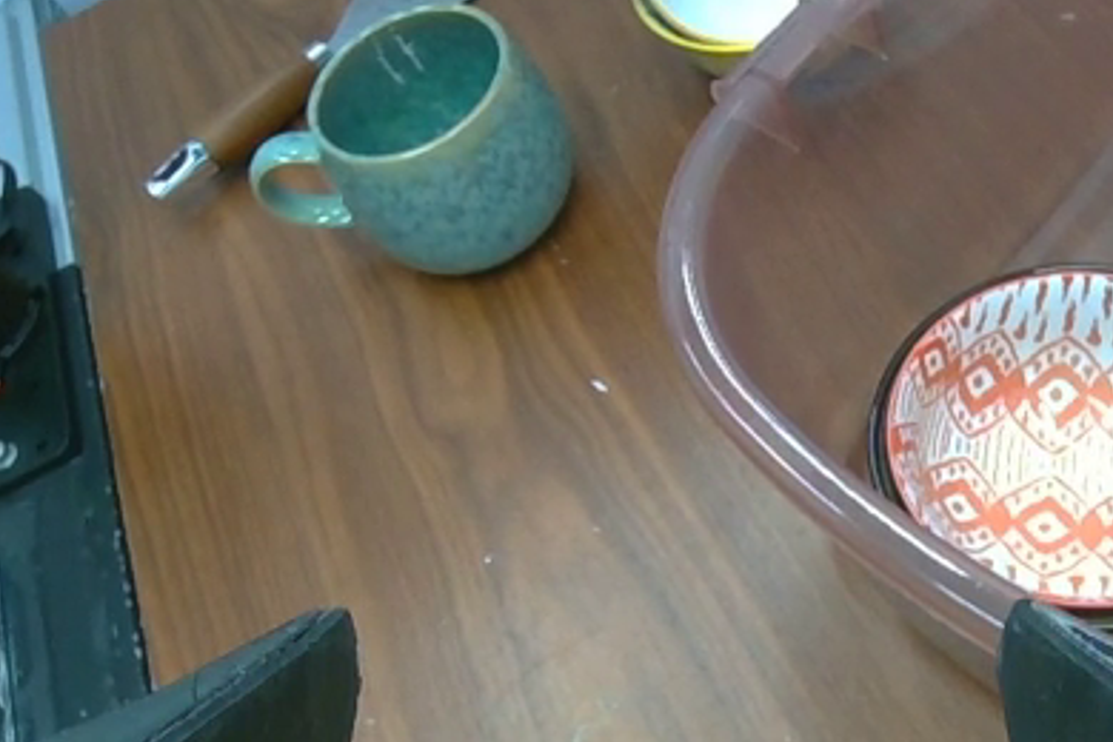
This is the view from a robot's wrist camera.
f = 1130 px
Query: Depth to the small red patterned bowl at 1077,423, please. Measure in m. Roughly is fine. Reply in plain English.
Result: The distance from the camera to the small red patterned bowl at 1077,423 is 0.39 m.
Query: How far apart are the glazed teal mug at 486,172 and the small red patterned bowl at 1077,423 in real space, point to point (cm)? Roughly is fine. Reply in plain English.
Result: Taking depth into account, the glazed teal mug at 486,172 and the small red patterned bowl at 1077,423 are 26 cm apart.
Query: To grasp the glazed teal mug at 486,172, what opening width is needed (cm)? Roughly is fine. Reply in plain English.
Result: Measured across, the glazed teal mug at 486,172 comes to 12 cm.
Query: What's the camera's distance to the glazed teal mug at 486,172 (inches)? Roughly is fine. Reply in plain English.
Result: Along the camera's viewing axis, the glazed teal mug at 486,172 is 18 in out.
